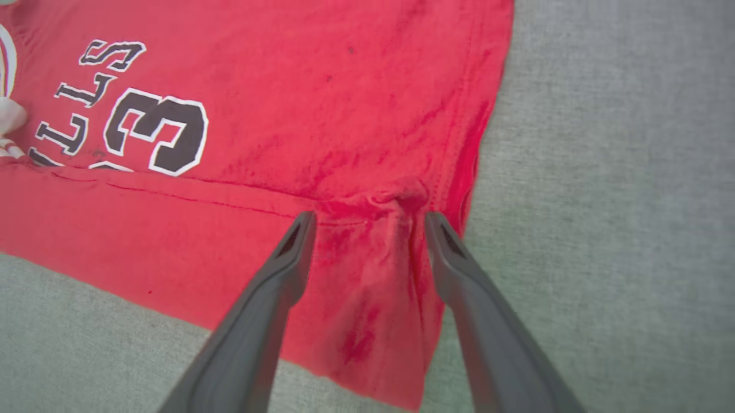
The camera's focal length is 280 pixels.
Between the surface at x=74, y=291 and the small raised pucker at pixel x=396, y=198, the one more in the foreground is the small raised pucker at pixel x=396, y=198.
